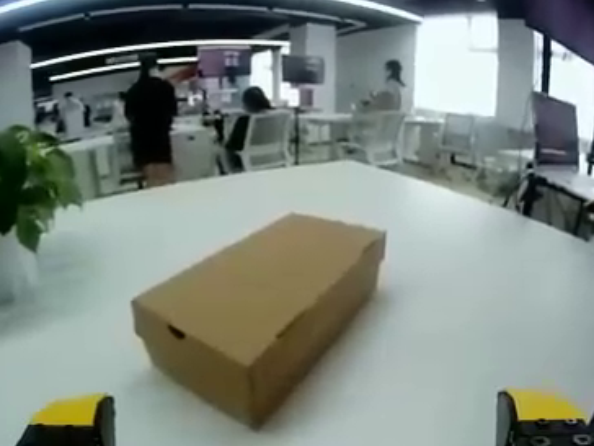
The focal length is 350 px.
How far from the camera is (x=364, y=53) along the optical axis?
6.157 meters

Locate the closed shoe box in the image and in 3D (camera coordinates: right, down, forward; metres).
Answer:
[261, 306], at (-0.032, 0.076, 0.308)

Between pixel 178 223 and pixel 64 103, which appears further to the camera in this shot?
pixel 64 103

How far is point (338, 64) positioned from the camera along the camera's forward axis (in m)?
6.807

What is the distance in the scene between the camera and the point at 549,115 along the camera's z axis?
0.819 m

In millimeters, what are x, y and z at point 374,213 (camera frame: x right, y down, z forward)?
(185, -25, 814)

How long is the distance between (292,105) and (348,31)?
3.690 m

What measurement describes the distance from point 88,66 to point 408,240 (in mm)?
6757

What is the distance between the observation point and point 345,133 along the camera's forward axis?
440.1 centimetres

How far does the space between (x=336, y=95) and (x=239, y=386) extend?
279.98 inches

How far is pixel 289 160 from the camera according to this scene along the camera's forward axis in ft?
10.759

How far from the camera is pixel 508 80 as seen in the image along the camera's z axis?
4035mm

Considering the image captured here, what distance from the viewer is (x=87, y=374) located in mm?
318

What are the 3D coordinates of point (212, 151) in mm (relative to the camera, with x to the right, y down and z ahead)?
(-801, -690, 3186)

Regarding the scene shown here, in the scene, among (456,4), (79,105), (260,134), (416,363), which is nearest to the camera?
(416,363)

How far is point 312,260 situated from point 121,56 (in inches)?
266.47

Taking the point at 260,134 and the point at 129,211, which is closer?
the point at 129,211

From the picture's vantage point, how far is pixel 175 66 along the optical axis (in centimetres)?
578.2
